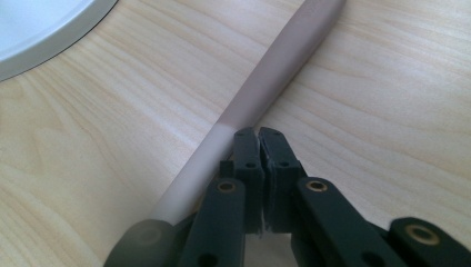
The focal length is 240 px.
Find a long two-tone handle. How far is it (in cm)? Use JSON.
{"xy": [303, 33], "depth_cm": 12.4}
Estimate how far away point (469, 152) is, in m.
0.11
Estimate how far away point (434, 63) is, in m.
0.13
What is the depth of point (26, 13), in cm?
16.0
